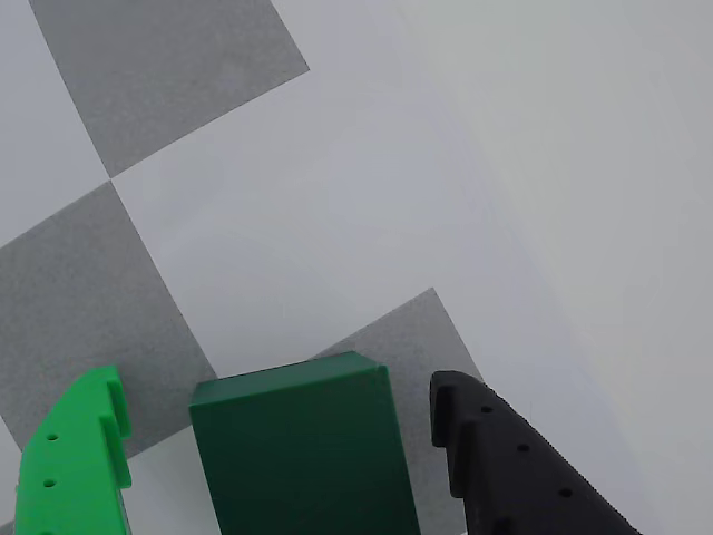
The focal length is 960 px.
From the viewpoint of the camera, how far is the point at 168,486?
164 millimetres

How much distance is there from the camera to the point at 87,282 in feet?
0.535

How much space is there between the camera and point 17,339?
16.2 cm

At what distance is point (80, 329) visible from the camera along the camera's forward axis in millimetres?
163

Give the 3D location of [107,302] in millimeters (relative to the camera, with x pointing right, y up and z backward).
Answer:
(-42, -8, -163)

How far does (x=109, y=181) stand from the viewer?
16.3cm

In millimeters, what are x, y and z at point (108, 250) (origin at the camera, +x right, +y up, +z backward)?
(-42, 1, -163)

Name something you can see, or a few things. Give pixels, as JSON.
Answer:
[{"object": "dice", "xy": [301, 453]}]

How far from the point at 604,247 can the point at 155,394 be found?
0.268ft

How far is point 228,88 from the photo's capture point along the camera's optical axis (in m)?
0.165

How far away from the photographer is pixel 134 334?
0.534 feet

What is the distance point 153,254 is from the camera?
163 mm
